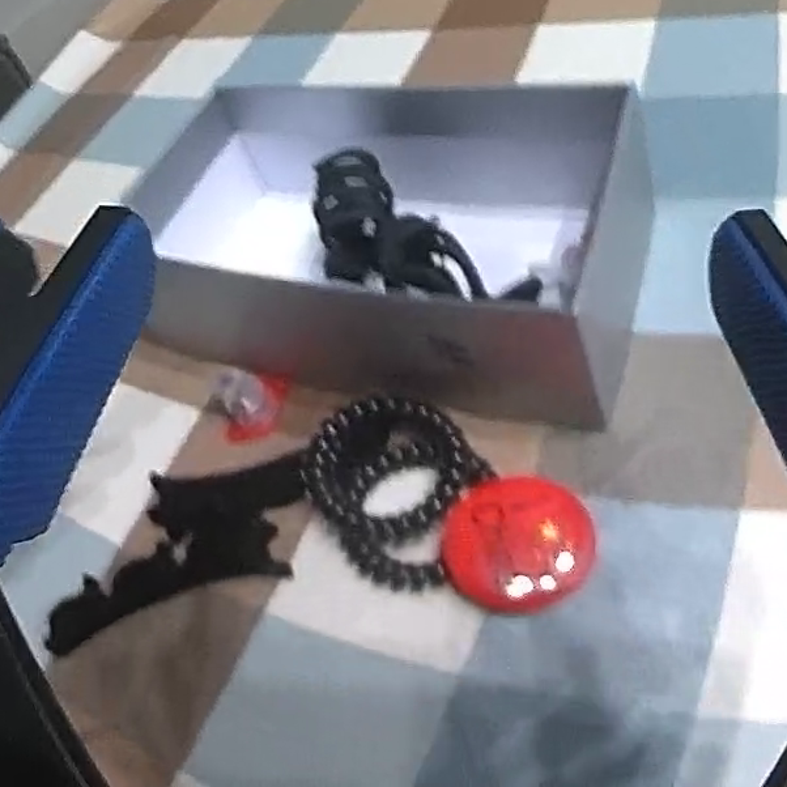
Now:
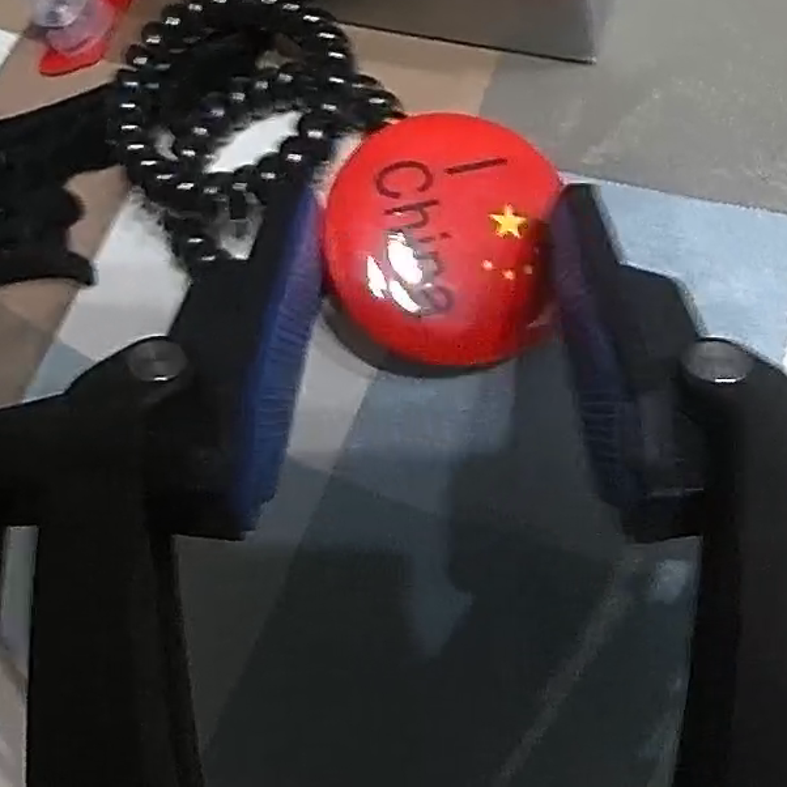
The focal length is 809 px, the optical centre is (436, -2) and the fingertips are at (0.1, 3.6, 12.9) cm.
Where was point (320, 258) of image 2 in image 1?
[442, 559]
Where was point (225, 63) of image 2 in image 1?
[372, 442]
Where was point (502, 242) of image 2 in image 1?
[552, 545]
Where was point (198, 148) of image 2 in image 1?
[358, 495]
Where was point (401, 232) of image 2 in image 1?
[491, 543]
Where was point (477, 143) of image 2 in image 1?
[535, 491]
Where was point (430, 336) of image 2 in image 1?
[513, 598]
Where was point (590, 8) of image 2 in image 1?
[603, 404]
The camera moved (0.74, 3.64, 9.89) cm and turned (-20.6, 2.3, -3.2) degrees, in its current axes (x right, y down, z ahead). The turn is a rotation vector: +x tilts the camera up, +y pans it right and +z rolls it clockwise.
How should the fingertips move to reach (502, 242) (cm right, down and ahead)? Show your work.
Same point in image 1: (552, 545)
Lens distortion: too large to triangulate
Estimated depth ≈ 11.9 cm
Right of the camera = (x - centre x) × depth / focal length = (502 - 436) × 11.9 / 809 = 1.0 cm
Down from the camera = (y - centre y) × depth / focal length = (242 - (-2)) × 11.9 / 809 = 3.6 cm
From the fingertips = (right, down, depth) - fingertips = (1.0, 3.6, 11.9) - (0.1, 3.6, 12.9) = (0.9, 0.0, -1.0) cm
Between the fingers? yes
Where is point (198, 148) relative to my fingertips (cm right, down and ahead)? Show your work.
Same point in image 1: (358, 495)
Lens distortion: large, but it has little effect on this depth
With the camera's turn undone = (358, 495) rotated by (20.6, -2.3, 3.2) degrees = (321, 151)
Shift in x = 321 - 198 = 123 px
Pixels from centre = 321 - 436 = -115 px
Depth = (focal length × move right - pixels from centre × move ahead) / shift = (809 × 0.74 - (-115) × 9.89) / 123 = (598.66 - (-1137.35)) / 123 = 1736.01 / 123 = 14.1 cm
Right of the camera ≈ -4.4 cm
Down from the camera ≈ 2.7 cm
From the fingertips = (right, down, depth) - fingertips = (-4.4, 2.7, 14.1) - (0.1, 3.6, 12.9) = (-4.5, -0.9, 1.2) cm
Between the fingers? maybe
